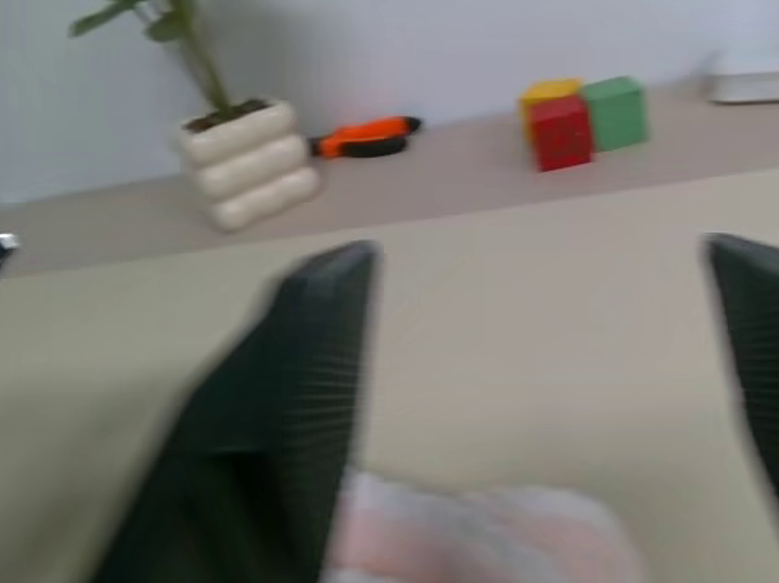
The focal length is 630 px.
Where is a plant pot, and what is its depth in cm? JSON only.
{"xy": [250, 168], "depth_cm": 47.1}
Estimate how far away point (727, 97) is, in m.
0.471
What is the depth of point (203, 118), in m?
0.499
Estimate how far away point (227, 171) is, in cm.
46.3
